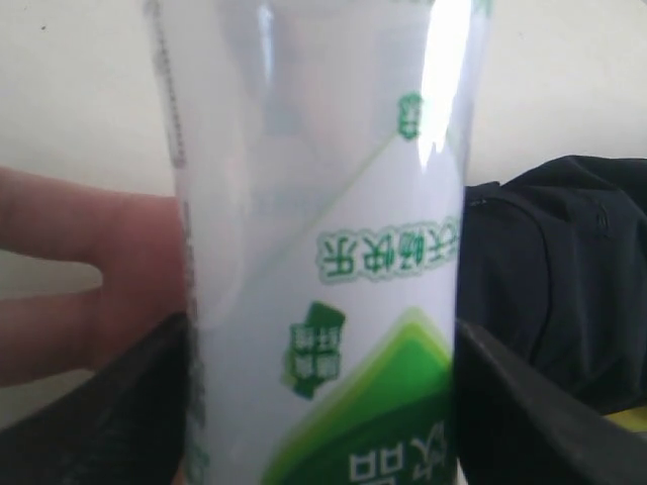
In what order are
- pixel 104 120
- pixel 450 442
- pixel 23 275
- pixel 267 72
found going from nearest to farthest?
1. pixel 267 72
2. pixel 450 442
3. pixel 23 275
4. pixel 104 120

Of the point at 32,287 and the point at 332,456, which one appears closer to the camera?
the point at 332,456

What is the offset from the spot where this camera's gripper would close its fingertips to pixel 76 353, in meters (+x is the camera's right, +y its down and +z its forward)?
(-0.064, 0.002, 0.008)

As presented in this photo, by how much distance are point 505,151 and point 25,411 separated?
0.290 metres

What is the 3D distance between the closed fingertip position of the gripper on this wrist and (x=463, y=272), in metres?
0.072

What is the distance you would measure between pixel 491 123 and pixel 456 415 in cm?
25.4

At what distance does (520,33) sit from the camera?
367 mm

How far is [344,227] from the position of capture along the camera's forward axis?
7.8 cm

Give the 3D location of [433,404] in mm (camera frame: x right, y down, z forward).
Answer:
(20, 32, 88)

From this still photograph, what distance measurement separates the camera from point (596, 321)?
0.635 feet

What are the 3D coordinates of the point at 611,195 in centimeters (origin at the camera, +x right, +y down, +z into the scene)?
(12.1, -1.0, 21.0)

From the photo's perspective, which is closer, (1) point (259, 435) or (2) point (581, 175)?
(1) point (259, 435)

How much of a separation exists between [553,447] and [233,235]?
56mm

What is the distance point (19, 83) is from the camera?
0.173 metres

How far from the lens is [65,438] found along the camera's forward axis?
67mm

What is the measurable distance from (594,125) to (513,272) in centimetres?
28.6

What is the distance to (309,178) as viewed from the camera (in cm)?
7.6

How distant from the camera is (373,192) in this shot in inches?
3.06

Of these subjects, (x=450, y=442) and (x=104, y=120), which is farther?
(x=104, y=120)

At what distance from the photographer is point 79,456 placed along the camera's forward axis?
0.063 metres

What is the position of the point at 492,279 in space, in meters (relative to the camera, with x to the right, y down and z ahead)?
(0.059, 0.021, 0.173)

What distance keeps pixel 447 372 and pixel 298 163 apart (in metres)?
0.048

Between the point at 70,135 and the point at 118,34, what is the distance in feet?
0.156

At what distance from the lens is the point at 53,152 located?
174 mm

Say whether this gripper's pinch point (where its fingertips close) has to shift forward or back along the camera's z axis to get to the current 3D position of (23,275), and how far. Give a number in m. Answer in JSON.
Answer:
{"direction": "forward", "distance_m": 0.042}

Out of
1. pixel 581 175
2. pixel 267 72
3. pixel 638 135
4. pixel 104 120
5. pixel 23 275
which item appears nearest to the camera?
pixel 267 72

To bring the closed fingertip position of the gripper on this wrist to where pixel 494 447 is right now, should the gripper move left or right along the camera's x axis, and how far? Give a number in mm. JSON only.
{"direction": "right", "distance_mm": 29}
